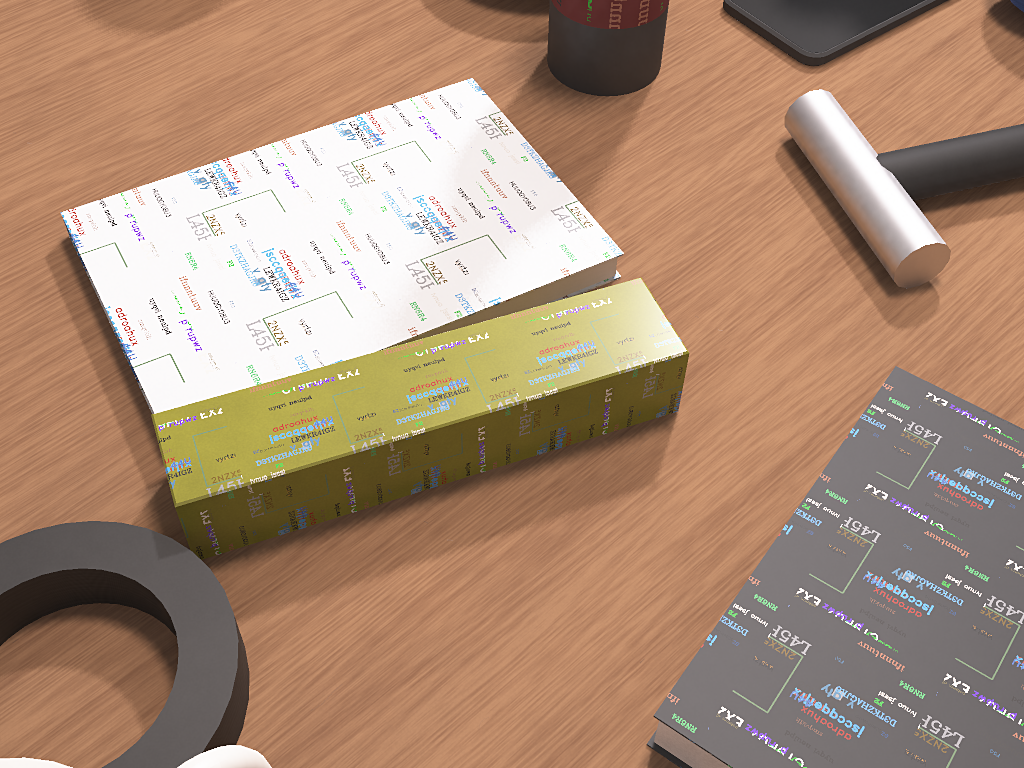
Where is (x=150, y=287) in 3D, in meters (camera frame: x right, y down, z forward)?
(-0.152, -0.041, 0.512)

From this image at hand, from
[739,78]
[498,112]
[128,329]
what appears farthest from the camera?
[739,78]

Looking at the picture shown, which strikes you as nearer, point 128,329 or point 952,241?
point 128,329

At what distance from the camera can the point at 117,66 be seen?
63.3 cm

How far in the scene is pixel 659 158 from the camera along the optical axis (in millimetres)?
592

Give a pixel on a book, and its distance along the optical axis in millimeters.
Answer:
[335,246], 529 millimeters

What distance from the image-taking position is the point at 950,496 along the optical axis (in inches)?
17.33

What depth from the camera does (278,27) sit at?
0.657 meters

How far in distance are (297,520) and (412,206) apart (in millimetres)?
166

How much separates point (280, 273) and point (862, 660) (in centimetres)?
28.1

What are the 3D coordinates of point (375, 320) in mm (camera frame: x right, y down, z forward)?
(-56, -26, 502)

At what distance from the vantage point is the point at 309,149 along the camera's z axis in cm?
57.0

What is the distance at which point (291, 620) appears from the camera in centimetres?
43.1

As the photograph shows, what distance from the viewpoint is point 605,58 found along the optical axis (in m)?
0.605

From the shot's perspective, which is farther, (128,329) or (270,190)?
(270,190)

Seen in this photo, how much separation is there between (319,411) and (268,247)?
0.115 metres

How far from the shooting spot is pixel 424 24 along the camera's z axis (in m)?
0.660

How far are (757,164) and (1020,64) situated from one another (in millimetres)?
171
